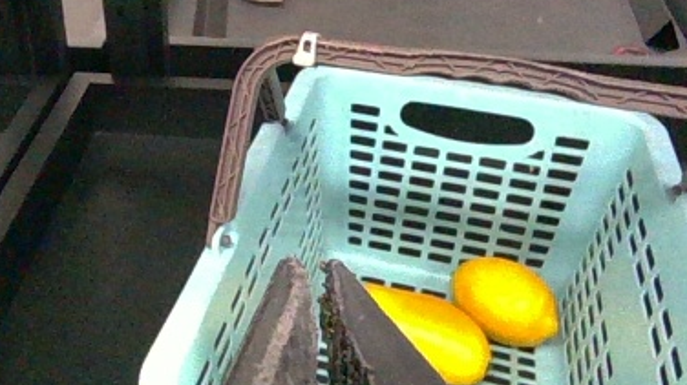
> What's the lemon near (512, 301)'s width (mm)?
81 millimetres
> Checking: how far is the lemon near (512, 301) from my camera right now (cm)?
56.0 centimetres
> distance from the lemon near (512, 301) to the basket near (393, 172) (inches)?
5.6 inches
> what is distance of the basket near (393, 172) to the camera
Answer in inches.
24.8 inches
